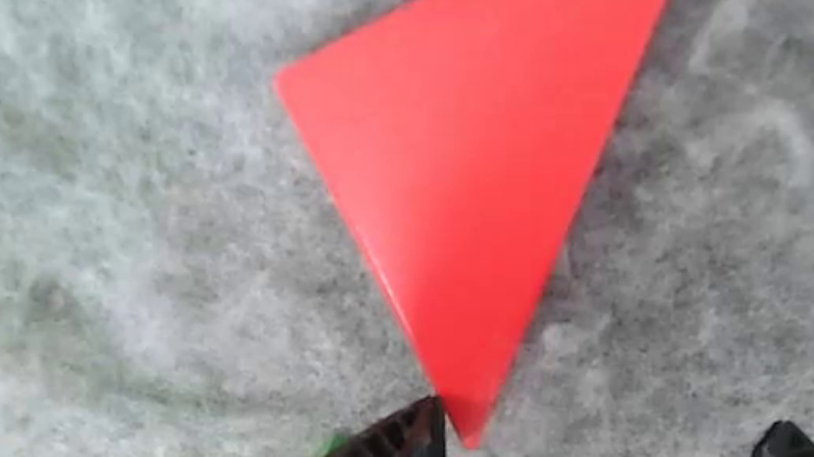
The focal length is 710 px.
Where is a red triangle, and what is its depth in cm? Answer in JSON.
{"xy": [456, 118], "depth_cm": 10.6}
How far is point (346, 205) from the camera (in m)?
0.111
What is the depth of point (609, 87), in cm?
10.4
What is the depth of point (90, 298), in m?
0.127
